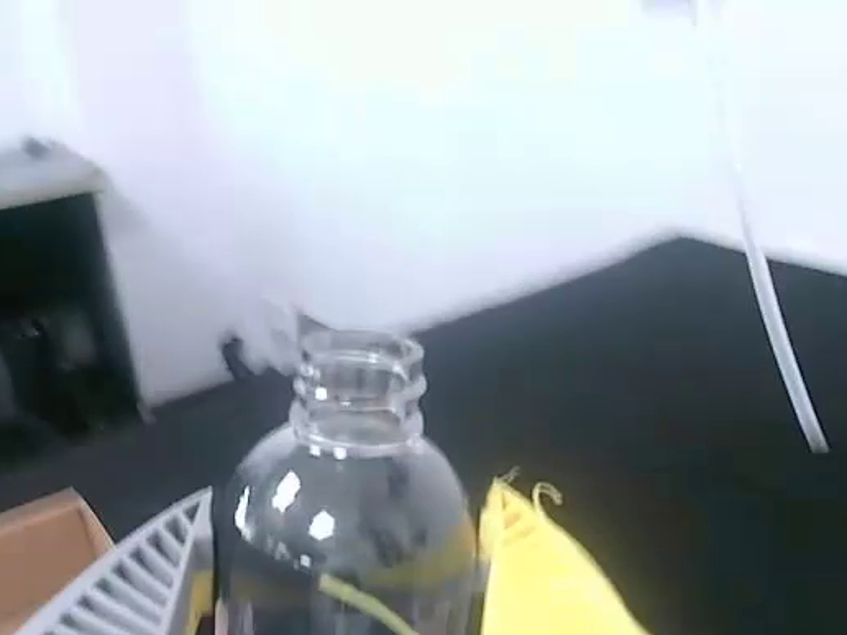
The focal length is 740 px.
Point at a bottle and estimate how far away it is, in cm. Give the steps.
Position in the image: (345, 493)
Endpoints: (217, 558), (475, 558)
Size in pixels = 475 - 217 = 258 px
Physical size: about 4.1 cm
Distance = focal length * physical size / size in pixels = 740 * 4.1 / 258 = 11.8 cm
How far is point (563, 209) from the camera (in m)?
0.86
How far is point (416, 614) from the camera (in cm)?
11.3
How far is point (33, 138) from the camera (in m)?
1.56
